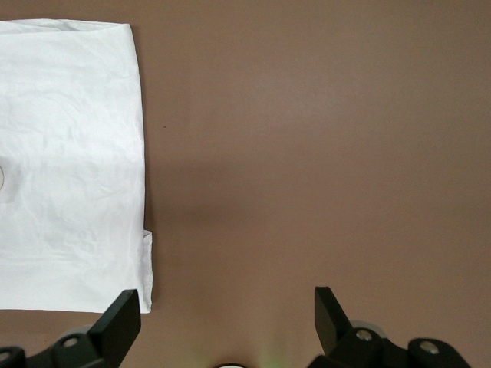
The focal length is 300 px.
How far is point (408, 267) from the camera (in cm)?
64.2
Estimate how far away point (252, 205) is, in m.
0.620
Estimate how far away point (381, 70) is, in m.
0.568
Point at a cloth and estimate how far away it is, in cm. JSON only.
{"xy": [68, 154], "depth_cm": 59.8}
